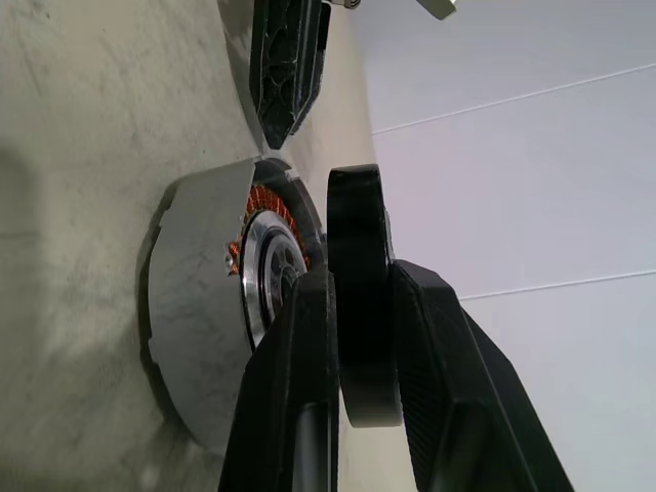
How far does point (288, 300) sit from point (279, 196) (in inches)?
3.65

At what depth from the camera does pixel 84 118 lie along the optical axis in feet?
0.32

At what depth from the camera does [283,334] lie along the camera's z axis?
0.07 meters

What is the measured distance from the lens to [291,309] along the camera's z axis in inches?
2.90

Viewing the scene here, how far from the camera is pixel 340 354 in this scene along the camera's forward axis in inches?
3.70

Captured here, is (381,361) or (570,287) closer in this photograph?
(381,361)

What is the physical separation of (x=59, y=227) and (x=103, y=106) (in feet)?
0.13

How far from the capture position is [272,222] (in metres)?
0.14

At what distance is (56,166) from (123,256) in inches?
1.01

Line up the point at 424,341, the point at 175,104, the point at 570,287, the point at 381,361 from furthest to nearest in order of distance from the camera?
the point at 570,287 → the point at 175,104 → the point at 381,361 → the point at 424,341

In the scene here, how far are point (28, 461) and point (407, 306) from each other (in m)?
0.07

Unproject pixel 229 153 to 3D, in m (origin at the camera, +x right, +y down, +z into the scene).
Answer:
(-0.040, -0.040, 0.173)

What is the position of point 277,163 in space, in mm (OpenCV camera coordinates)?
(-17, -31, 151)

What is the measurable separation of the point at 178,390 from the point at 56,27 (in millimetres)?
92

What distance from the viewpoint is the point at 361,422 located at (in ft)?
0.34

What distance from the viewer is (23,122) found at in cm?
8.2

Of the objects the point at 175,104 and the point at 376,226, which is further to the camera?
the point at 175,104

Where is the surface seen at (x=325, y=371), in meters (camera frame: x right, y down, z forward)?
(0.000, 0.019, 0.062)

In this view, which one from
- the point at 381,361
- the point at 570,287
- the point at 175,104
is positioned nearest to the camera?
the point at 381,361

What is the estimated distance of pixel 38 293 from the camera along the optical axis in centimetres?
7.7

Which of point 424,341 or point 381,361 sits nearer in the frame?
point 424,341

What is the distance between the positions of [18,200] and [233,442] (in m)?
0.06

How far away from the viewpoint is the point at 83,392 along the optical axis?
8.3cm
